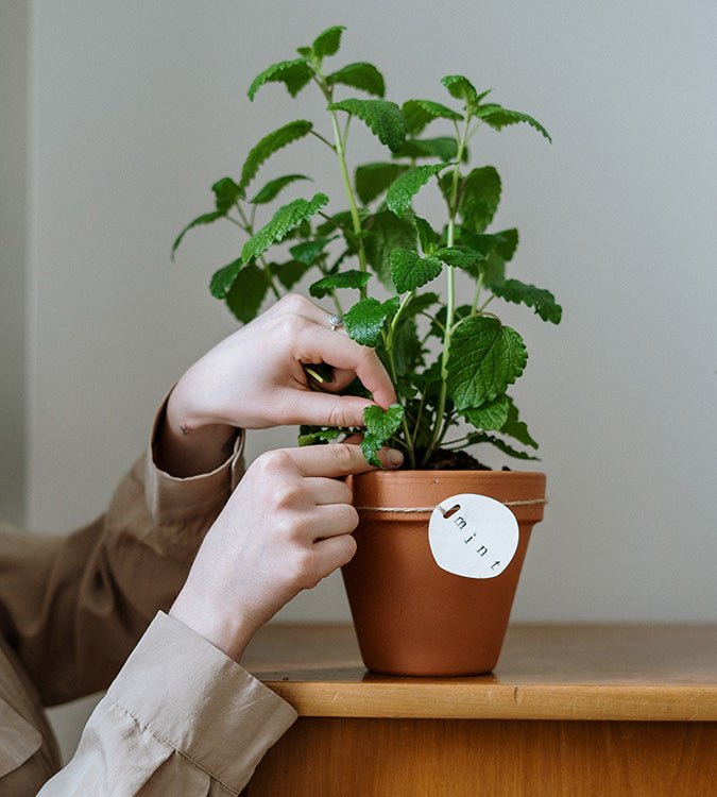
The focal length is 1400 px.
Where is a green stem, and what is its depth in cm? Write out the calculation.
Position in the image: (448, 301)
Endpoints: (426, 463), (467, 116)
Apparent size = √((467 − 426)² + (463 − 116)²) = 349 px
Real size ≈ 22.2 cm
Distance from the camera = focal length × real size ÷ apparent size = 1400 × 22.2 ÷ 349 = 89.1 cm
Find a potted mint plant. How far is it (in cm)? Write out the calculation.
Position in the image: (406, 335)
Endpoints: (337, 27), (464, 670)
Apparent size = √((464 − 337)² + (670 − 27)²) = 655 px
Real size ≈ 41.5 cm
Distance from the camera = focal length × real size ÷ apparent size = 1400 × 41.5 ÷ 655 = 88.7 cm
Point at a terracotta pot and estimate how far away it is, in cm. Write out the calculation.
Position in the image: (417, 586)
Endpoints: (411, 673), (449, 471)
Apparent size = √((449 − 411)² + (673 − 471)²) = 206 px
Real size ≈ 12.3 cm
Distance from the camera = focal length × real size ÷ apparent size = 1400 × 12.3 ÷ 206 = 83.6 cm
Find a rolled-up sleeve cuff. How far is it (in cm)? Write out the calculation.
Position in the image: (200, 701)
Endpoints: (134, 650), (266, 750)
Apparent size = √((266 − 134)² + (750 − 650)²) = 166 px
Real size ≈ 9.3 cm
Distance from the camera = focal length × real size ÷ apparent size = 1400 × 9.3 ÷ 166 = 78.4 cm
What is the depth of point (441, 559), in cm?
82.2
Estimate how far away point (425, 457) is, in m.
0.889
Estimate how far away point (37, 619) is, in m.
1.107
